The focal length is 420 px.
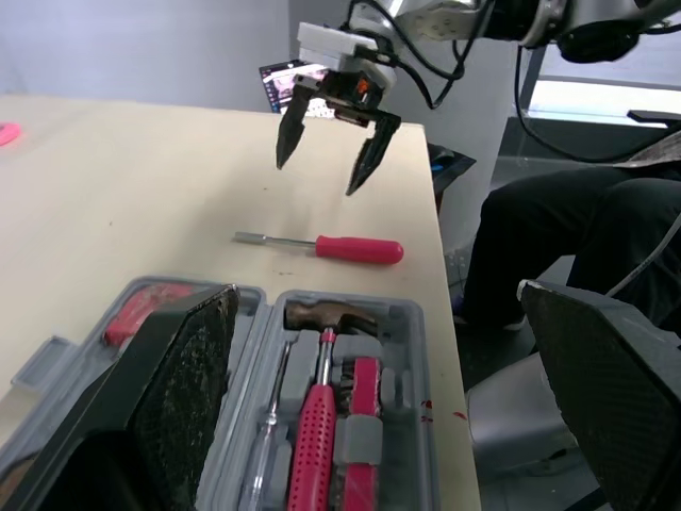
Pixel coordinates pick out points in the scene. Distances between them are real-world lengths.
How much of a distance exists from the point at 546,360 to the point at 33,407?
0.289 metres

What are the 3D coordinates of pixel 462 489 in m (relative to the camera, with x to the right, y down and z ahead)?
(0.069, 0.134, 0.239)

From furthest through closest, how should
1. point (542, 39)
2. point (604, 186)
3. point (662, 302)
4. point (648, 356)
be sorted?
point (604, 186) → point (662, 302) → point (542, 39) → point (648, 356)

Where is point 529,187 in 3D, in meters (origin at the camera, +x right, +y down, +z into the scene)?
(0.397, -0.146, 0.883)

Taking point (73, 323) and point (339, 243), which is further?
point (339, 243)

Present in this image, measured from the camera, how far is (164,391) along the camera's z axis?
62 millimetres

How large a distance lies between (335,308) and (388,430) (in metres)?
0.104

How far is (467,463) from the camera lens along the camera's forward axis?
0.251 metres

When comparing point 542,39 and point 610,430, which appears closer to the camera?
point 610,430

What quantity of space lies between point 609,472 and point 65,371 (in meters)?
0.305

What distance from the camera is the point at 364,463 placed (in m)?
0.234

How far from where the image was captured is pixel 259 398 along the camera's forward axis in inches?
10.35

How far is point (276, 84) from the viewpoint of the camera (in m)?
0.916

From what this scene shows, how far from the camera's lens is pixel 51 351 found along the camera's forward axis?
0.932ft

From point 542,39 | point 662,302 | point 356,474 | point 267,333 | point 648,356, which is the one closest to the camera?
point 648,356

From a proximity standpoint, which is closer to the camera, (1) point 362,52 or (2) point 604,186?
(1) point 362,52

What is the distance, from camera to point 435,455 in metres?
0.241

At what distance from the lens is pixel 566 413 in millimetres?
84

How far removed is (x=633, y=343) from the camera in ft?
0.218

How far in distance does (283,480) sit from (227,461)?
0.033m

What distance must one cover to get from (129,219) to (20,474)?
11.08 inches

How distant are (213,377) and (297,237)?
352 millimetres

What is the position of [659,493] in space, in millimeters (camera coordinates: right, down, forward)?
(47, 35, 61)
